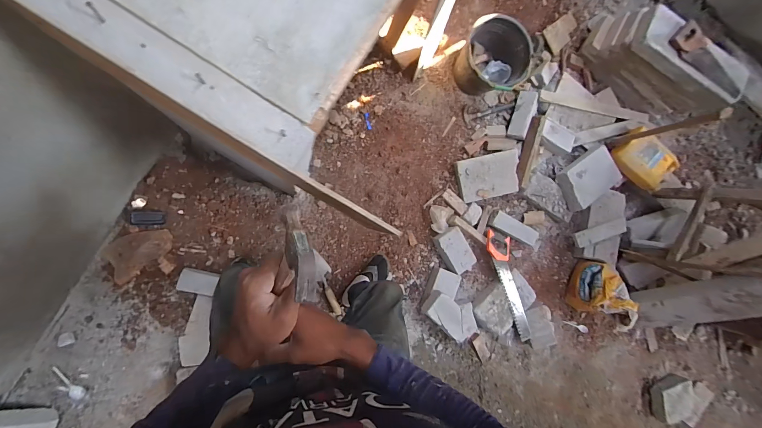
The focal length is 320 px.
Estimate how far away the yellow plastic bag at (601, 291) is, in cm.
152.4
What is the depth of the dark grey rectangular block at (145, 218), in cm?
115.1
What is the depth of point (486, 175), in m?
1.480
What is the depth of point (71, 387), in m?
1.135
